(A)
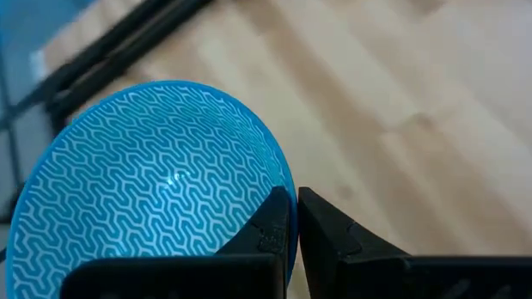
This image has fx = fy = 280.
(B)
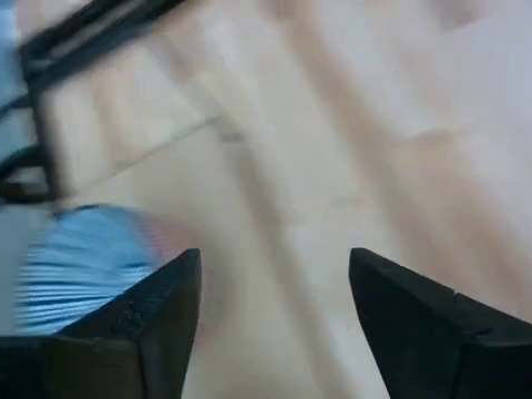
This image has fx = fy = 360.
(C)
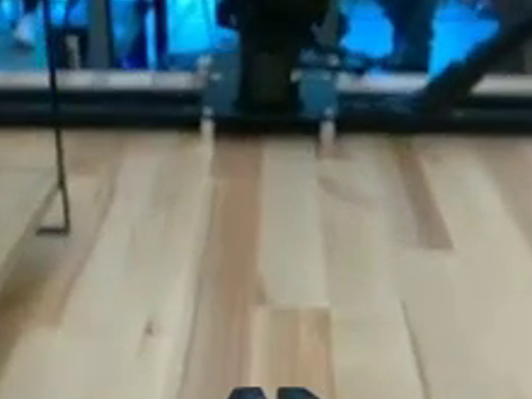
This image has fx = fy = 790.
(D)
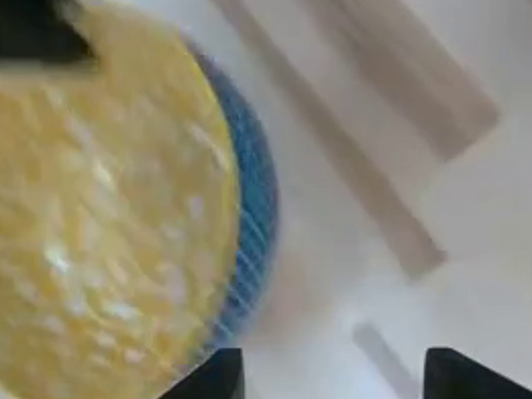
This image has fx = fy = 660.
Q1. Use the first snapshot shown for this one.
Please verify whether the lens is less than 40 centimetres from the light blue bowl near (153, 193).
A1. Yes

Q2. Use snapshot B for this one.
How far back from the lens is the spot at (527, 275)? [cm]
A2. About 28.9 centimetres

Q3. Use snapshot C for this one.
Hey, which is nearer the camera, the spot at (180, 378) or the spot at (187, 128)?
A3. The spot at (180, 378)

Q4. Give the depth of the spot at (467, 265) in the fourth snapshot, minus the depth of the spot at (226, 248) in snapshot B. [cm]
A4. -7.7 centimetres

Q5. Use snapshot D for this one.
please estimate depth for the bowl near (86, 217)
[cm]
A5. About 23.0 centimetres

